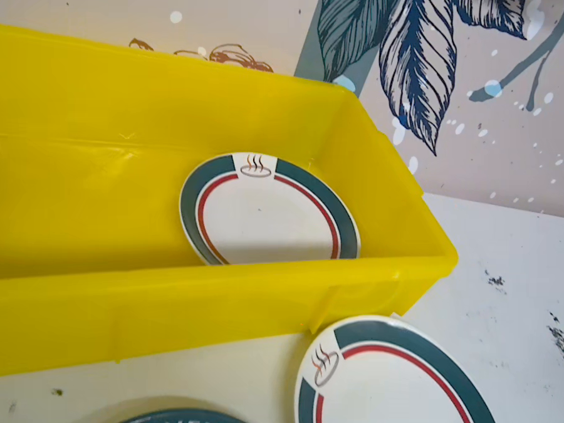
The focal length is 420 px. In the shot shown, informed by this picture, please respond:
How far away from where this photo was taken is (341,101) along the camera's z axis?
47.6 centimetres

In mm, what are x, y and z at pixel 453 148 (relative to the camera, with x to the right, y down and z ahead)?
(237, -80, 570)

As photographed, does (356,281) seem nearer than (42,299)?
No

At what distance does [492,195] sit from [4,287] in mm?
633

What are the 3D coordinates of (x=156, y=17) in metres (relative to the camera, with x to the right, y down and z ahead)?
(-0.115, -0.169, 0.408)

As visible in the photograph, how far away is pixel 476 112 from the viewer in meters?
0.537

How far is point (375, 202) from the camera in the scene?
0.424 m

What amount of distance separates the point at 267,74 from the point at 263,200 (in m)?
0.120

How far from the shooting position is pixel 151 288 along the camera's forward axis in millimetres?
234

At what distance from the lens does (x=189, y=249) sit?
0.376m

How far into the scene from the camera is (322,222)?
1.431 feet

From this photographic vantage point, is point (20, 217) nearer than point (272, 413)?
No

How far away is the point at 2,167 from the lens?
1.220ft

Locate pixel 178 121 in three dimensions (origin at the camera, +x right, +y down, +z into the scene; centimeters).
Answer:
(-10.2, -8.4, 43.5)

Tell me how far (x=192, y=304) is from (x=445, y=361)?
9.44 inches

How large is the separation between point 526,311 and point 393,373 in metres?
0.230

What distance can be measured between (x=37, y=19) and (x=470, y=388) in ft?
1.608

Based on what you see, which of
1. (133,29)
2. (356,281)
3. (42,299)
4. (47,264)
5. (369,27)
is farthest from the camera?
(369,27)

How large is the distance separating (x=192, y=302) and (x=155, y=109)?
0.727 feet

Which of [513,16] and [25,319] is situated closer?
[25,319]

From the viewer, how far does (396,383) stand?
353 mm

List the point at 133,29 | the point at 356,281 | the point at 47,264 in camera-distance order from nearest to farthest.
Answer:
the point at 356,281, the point at 47,264, the point at 133,29

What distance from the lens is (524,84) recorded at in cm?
52.1
